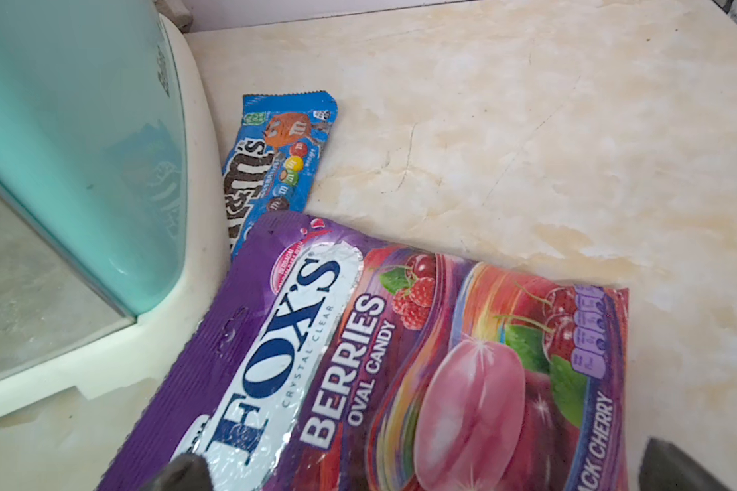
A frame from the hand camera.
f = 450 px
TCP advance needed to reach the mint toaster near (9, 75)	5.0 centimeters
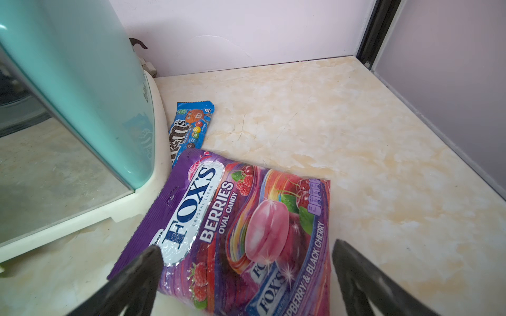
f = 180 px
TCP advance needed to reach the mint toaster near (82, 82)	5.3 centimeters
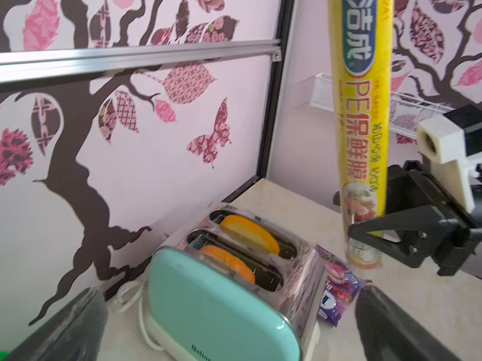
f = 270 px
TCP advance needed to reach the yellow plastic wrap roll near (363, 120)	13.8 centimeters
